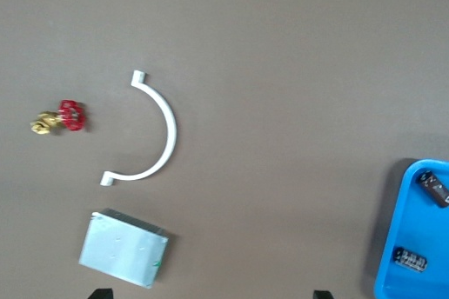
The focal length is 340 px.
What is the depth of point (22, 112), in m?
0.566
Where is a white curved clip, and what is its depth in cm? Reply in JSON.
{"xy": [137, 82], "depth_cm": 53.4}
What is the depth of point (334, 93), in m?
0.549
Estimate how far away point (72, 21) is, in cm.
53.8
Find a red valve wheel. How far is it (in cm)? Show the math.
Pixel: (71, 112)
Edges: (67, 100), (77, 130)
Span in pixels = √((77 − 67)² + (130 − 100)²) = 32 px
Physical span ≈ 4.8 cm
Depth = focal length × physical span / span in pixels = 340 × 4.8 / 32 = 51.0 cm
